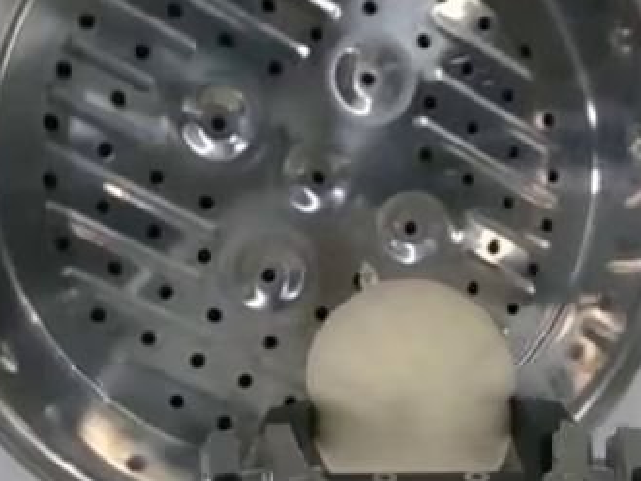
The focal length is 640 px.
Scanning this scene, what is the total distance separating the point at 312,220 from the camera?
11.82 inches

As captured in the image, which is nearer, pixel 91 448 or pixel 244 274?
pixel 91 448

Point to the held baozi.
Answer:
(407, 371)

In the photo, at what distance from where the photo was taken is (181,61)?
292mm

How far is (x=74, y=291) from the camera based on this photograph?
293 mm

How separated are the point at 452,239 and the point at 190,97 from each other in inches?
5.39

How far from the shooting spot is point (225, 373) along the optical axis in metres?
0.30

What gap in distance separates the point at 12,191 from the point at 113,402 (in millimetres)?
99

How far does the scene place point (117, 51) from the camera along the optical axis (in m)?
0.29

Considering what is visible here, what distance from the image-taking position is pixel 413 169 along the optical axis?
30.4cm

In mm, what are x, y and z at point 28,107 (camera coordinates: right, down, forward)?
(-123, -56, 285)

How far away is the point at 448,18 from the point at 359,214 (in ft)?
0.34

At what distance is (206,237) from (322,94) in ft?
0.28

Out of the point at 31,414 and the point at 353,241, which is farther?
the point at 353,241

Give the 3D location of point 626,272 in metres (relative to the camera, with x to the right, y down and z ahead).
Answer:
(0.136, 0.014, 0.271)

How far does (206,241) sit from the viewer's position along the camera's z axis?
0.30 m

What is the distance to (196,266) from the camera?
298 millimetres
